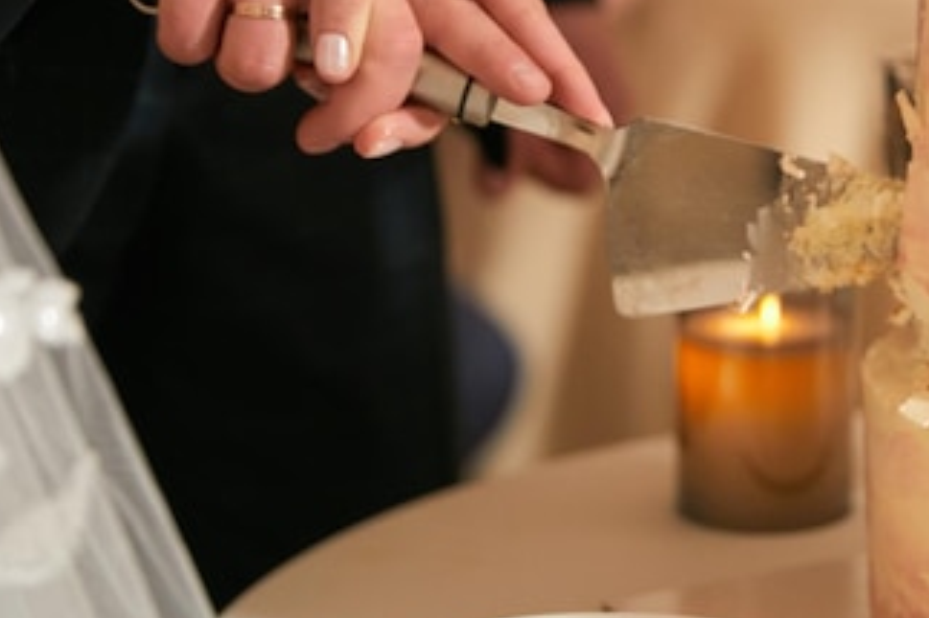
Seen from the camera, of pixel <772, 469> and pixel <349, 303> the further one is pixel <349, 303>.
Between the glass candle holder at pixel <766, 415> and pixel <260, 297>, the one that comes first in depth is the glass candle holder at pixel <766, 415>.
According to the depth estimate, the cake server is 1.29 m from the camera.
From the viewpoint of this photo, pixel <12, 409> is 1.15 m away.
